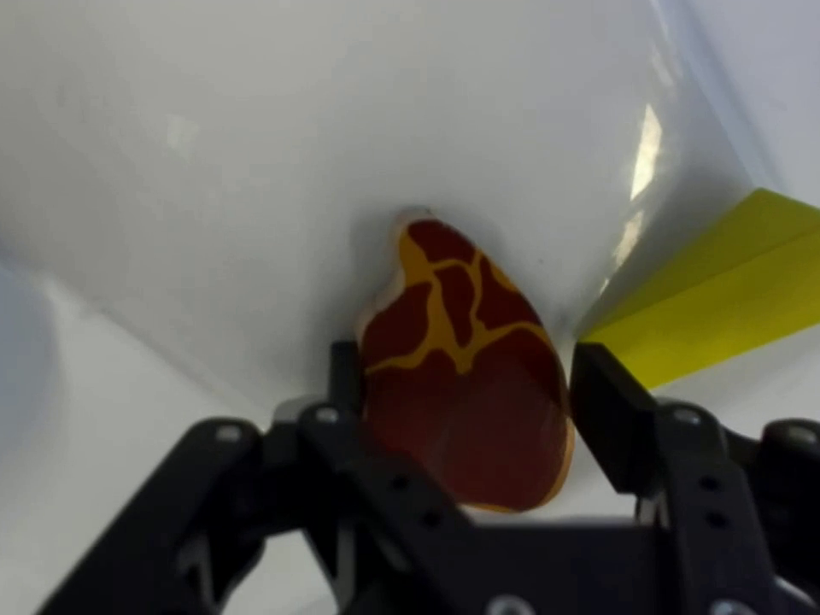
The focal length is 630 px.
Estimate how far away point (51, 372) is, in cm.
15.8
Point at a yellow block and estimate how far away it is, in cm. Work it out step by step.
Position in the image: (768, 276)
Edges: (700, 236), (747, 350)
Apparent size = √((747 − 700)² + (350 − 236)²) = 123 px
Actual size ≈ 3.1 cm
Depth = focal length × actual size / apparent size = 630 × 3.1 / 123 = 15.9 cm
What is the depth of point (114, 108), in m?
0.13
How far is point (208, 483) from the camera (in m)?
0.10
